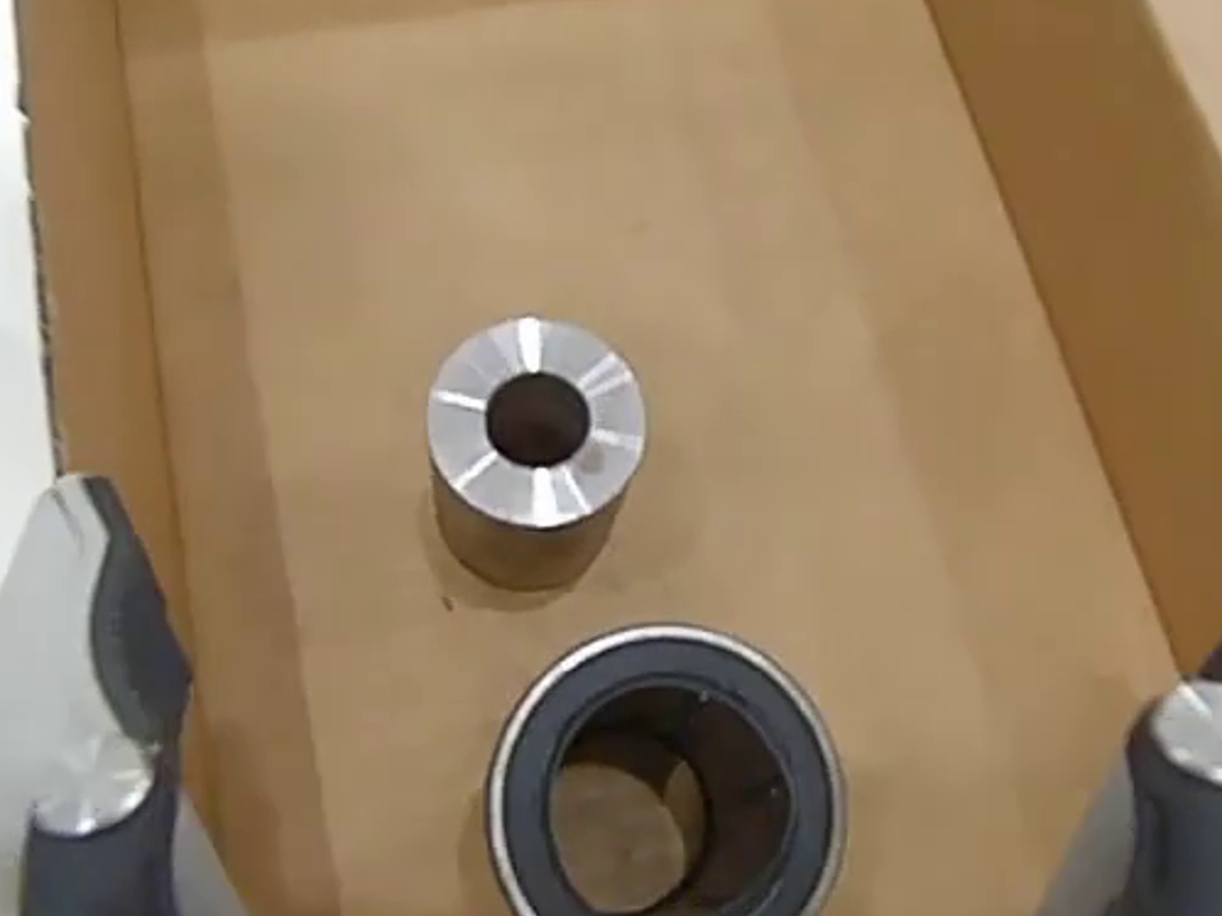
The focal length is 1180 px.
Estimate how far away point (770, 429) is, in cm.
25.8
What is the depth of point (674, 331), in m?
0.263
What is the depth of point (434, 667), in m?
0.231
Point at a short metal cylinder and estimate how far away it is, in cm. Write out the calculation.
Location: (530, 407)
Opposite edges: (429, 453), (642, 453)
Apparent span = 642 - 429 = 213 px
True span ≈ 3.5 cm
Depth = focal length · true span / apparent span = 1180 · 3.5 / 213 = 19.4 cm
